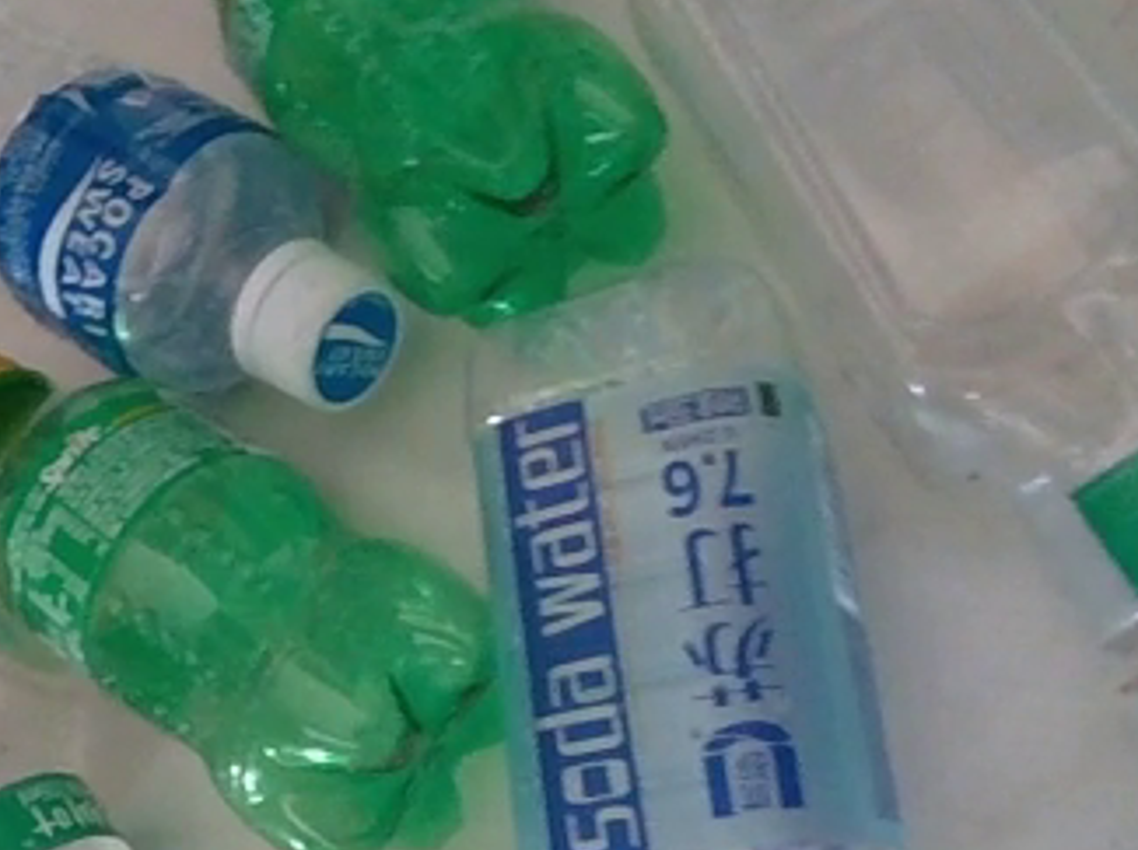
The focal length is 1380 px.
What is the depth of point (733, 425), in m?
0.213
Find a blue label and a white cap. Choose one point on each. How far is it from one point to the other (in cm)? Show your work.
Blue label: at (92, 155), depth ~ 28.5 cm
White cap: at (313, 323), depth ~ 27.1 cm
Offset in the image plane ~ 6.0 cm
Depth offset = 28.5 - 27.1 = 1.4 cm
Total distance = sqrt(offset in the image plane**2 + depth offset**2) = sqrt(6.0**2 + 1.4**2) = 6.2 cm
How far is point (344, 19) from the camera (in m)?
0.264
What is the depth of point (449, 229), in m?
0.254
